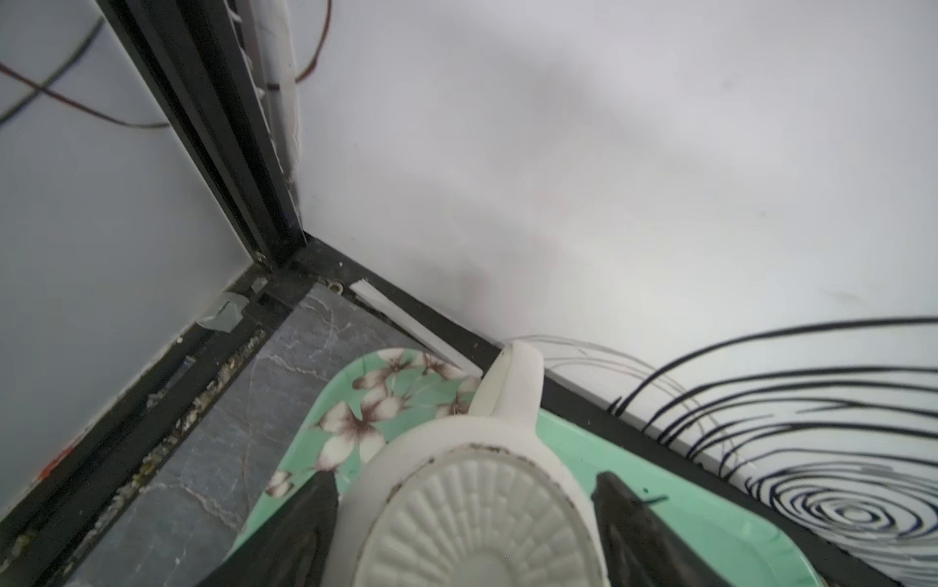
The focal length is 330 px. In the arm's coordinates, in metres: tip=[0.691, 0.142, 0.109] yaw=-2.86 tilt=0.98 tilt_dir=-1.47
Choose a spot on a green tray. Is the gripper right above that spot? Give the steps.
Green tray: pixel (412, 390)
Where the gripper would land: (419, 487)
Gap right in the image ≈ -0.007 m
Gap up in the image ≈ 0.047 m
Image right, in the arm's axes = (cos(yaw), sin(yaw)) = (cos(-2.86), sin(-2.86)) = (-0.961, -0.278)
Image up, in the arm's axes = (-sin(yaw), cos(yaw)) = (0.278, -0.961)
Move = gap right × image right + gap up × image up = -0.007 × (-0.961, -0.278) + 0.047 × (0.278, -0.961) = (0.020, -0.043) m
Target = tip + move = (0.691, 0.142) + (0.020, -0.043) = (0.711, 0.099) m
Length of the move = √(0.020² + (-0.043)²) = 0.047 m
Lined up (within 0.02 m)? 0.047 ≥ 0.02, so no
